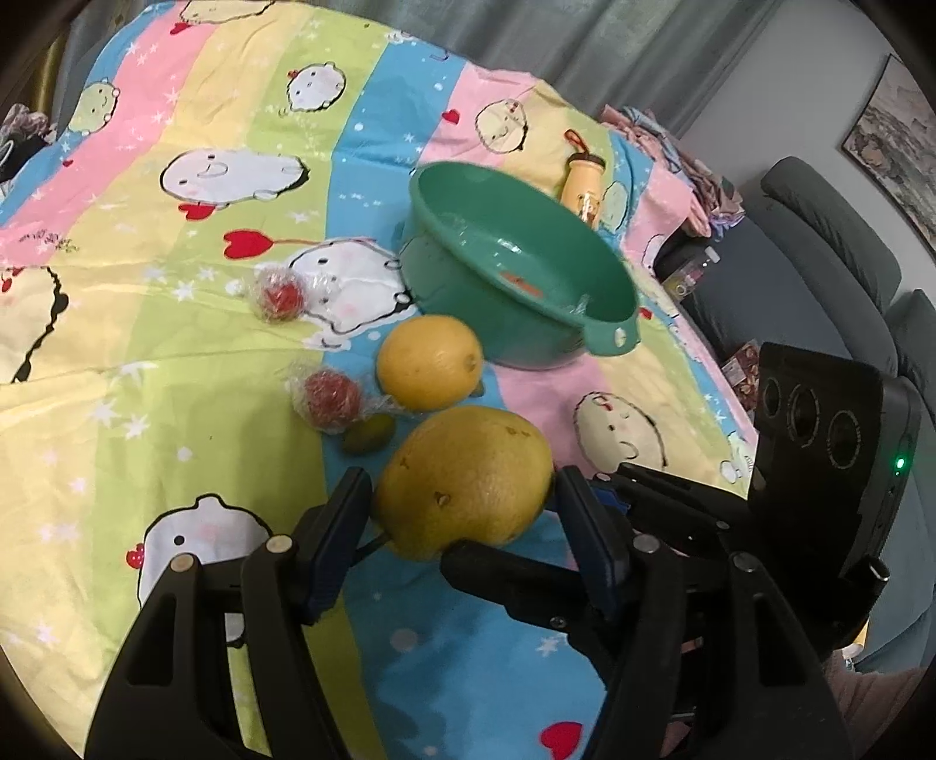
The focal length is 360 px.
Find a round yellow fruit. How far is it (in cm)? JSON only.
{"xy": [472, 473], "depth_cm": 10.3}
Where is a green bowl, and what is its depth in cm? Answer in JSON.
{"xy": [498, 238], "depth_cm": 35.4}
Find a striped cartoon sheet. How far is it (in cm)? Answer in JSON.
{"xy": [232, 138], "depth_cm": 29.6}
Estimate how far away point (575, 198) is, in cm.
49.9
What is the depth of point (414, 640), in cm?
12.1
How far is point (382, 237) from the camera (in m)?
0.296
